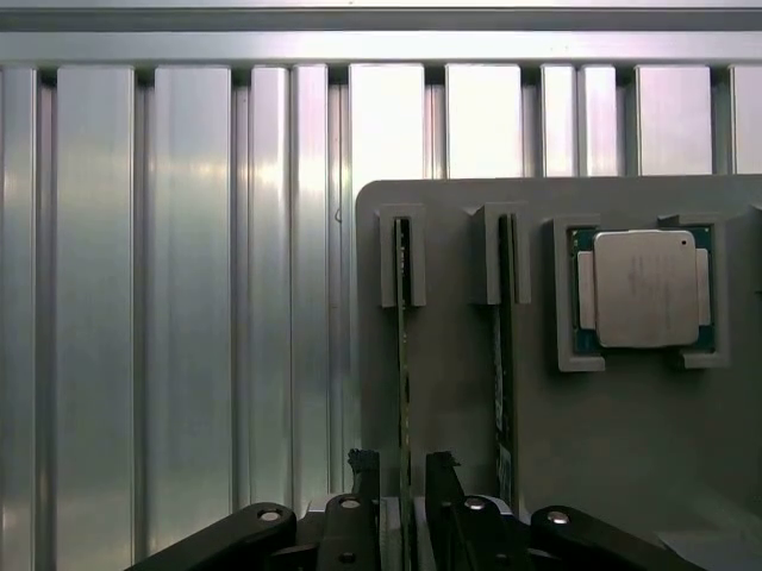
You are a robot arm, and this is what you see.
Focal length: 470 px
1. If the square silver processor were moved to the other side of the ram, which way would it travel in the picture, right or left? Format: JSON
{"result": "left"}
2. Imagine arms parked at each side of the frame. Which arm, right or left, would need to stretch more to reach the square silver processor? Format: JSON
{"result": "left"}
